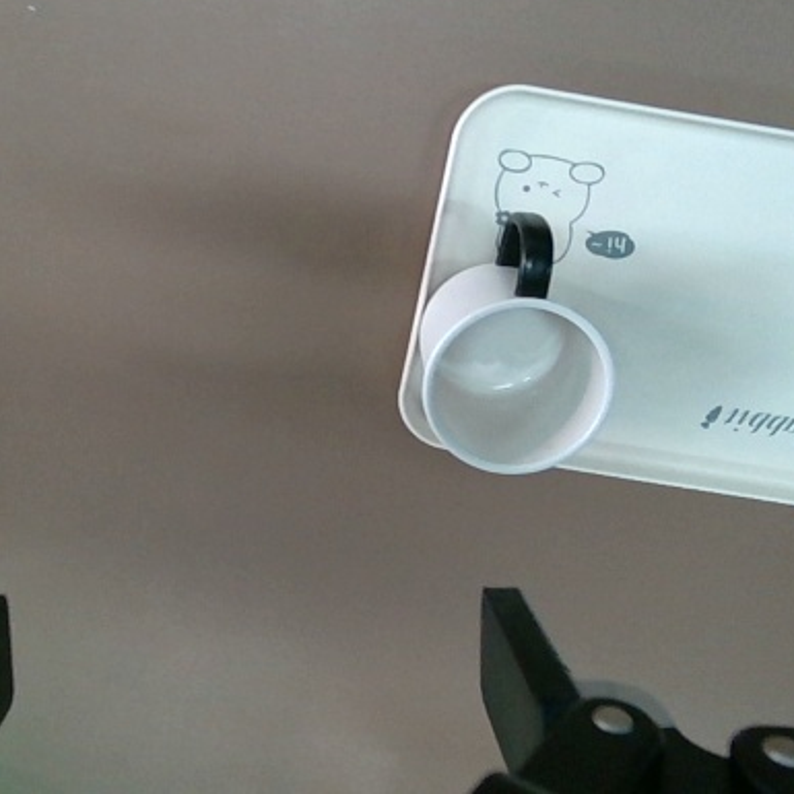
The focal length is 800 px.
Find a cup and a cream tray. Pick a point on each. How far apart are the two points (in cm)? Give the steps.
Cup: pixel (518, 390), depth ≈ 48.2 cm
Cream tray: pixel (749, 279), depth ≈ 45.9 cm
Gap in the image plane ≈ 14.4 cm
Depth gap = 48.2 - 45.9 = 2.3 cm
Total distance = √(gap in the image plane² + depth gap²) = √(14.4² + 2.3²) = 14.6 cm
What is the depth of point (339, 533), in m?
0.528
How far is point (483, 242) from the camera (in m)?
0.460
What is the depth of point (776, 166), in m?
0.438
